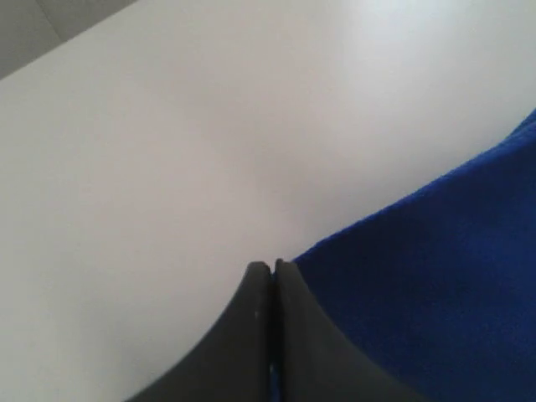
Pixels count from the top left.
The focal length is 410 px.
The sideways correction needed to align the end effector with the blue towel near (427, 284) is 0.06 metres right.
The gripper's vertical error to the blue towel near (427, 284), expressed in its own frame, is 0.02 metres down.
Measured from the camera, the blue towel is 0.16 metres away.
